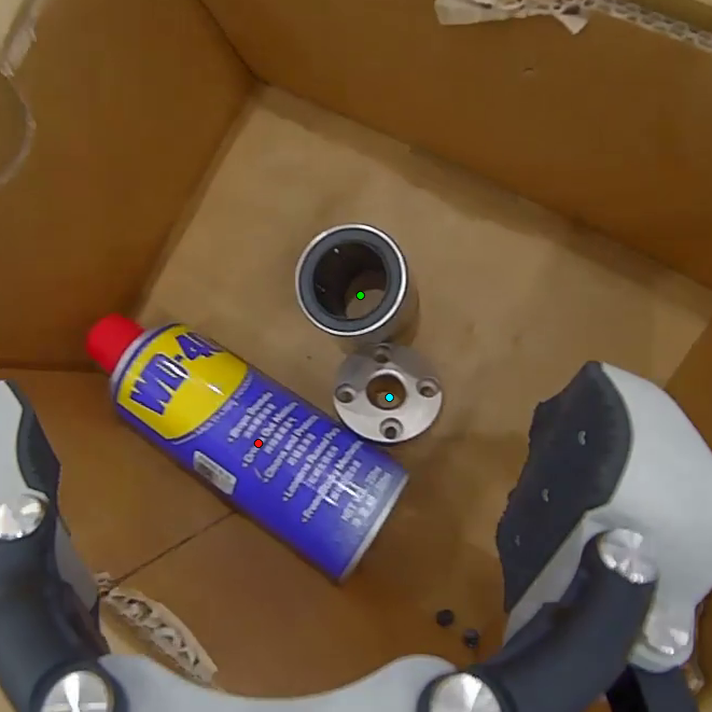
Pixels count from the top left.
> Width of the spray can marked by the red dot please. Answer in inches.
~2.4 inches.
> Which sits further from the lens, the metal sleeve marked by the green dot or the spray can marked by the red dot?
The metal sleeve.
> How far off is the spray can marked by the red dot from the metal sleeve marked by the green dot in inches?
~4.0 inches.
